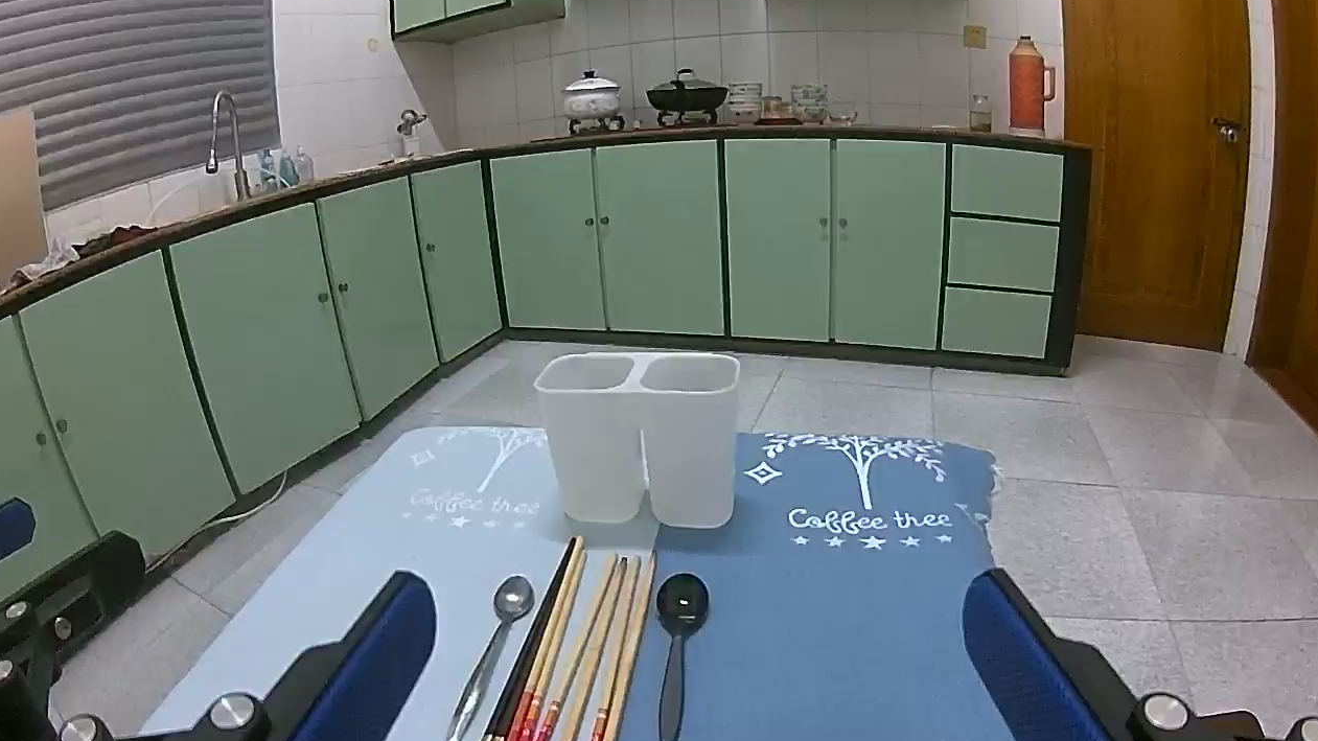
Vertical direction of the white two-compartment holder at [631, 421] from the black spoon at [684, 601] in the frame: up
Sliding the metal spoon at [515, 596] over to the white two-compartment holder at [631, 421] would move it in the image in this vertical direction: up.
